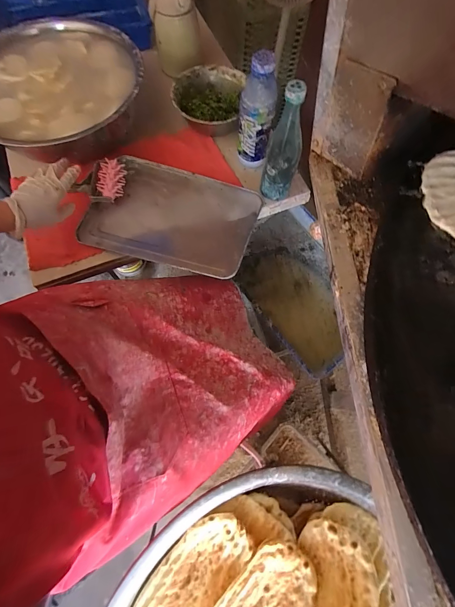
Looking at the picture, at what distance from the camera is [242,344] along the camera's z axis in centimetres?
63.6

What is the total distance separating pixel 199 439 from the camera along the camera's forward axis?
18.38 inches

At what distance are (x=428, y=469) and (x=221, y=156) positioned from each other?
671mm

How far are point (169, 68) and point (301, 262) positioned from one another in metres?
0.660

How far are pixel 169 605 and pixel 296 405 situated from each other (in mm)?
821

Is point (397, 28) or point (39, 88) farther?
point (39, 88)

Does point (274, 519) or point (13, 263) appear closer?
point (274, 519)

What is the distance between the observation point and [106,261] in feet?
1.886

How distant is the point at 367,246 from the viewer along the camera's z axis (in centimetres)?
48.9

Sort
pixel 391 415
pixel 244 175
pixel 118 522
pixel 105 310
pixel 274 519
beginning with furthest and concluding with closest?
pixel 244 175
pixel 274 519
pixel 105 310
pixel 118 522
pixel 391 415

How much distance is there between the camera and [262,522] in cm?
54.8

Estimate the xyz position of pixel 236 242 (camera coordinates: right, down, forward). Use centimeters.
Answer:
(1.7, -12.2, 56.7)

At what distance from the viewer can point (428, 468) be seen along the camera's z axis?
1.115ft

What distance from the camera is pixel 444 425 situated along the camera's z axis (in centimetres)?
34.3

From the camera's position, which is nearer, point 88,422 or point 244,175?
point 88,422

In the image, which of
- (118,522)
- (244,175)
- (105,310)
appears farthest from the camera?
(244,175)

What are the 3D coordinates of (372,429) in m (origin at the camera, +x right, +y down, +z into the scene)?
(0.201, 0.172, 0.411)

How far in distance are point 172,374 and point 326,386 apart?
778 mm

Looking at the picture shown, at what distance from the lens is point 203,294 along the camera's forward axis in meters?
0.616

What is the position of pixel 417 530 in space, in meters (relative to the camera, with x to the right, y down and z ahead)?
(0.207, 0.246, 0.329)

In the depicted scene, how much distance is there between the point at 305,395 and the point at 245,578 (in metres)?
0.788

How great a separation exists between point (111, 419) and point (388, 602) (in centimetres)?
62.4

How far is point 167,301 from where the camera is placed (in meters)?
0.568
